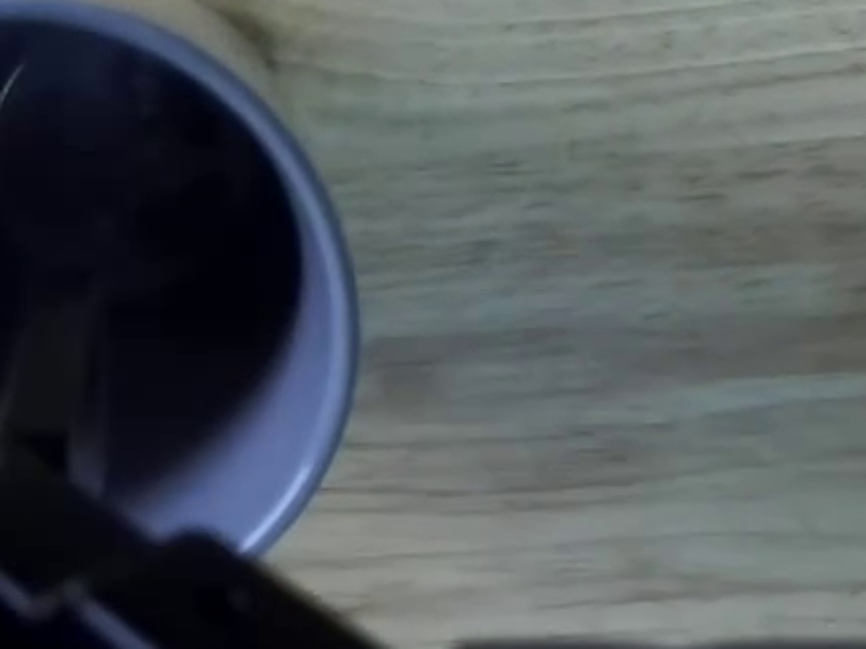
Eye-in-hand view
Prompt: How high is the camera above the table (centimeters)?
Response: 30.7

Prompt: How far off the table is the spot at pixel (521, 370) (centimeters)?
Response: 0.0

